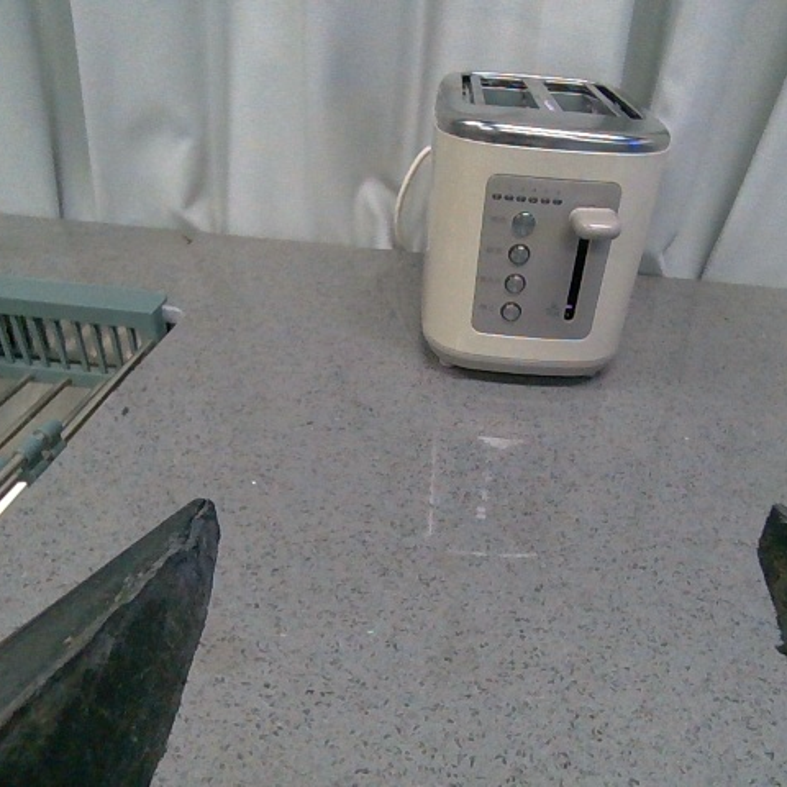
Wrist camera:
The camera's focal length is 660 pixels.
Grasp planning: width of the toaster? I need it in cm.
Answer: 14 centimeters
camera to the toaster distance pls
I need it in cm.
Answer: 40 centimeters
